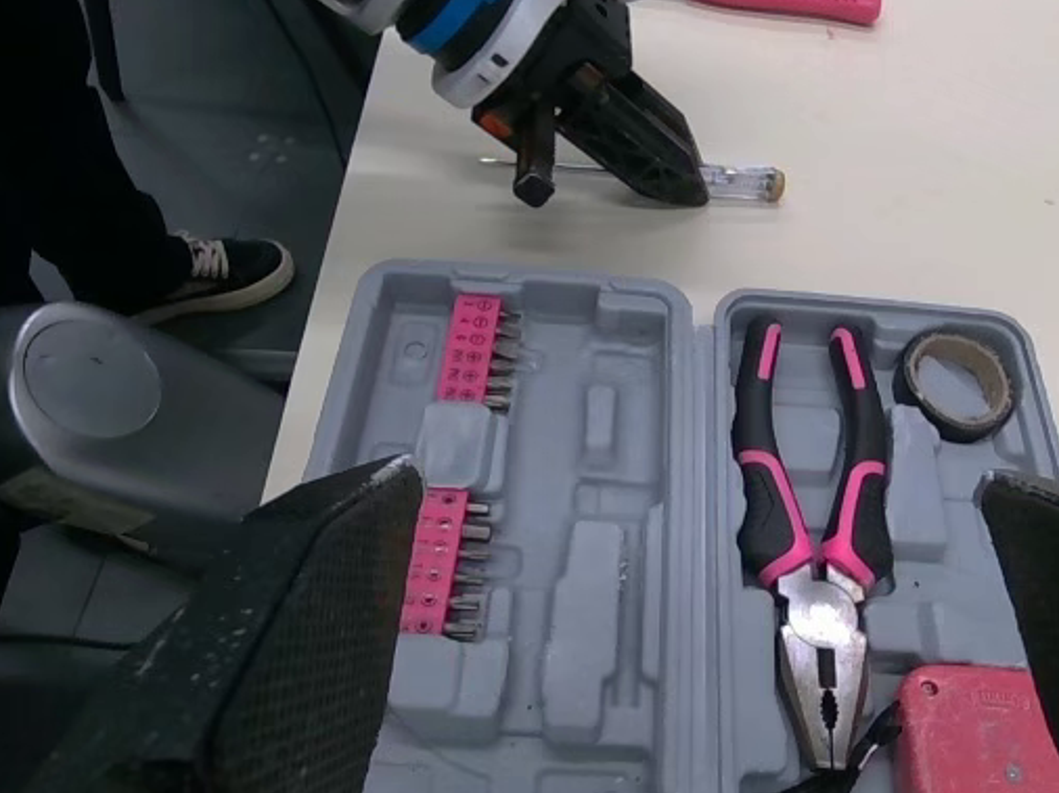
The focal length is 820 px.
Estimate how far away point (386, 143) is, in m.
0.35
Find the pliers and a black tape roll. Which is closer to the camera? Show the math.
Pliers: at (821, 586), depth ≈ 25.0 cm
Black tape roll: at (947, 346), depth ≈ 30.4 cm
Compare the depths: 25.0 < 30.4
Answer: pliers
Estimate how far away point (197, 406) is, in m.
0.37
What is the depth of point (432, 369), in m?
0.29
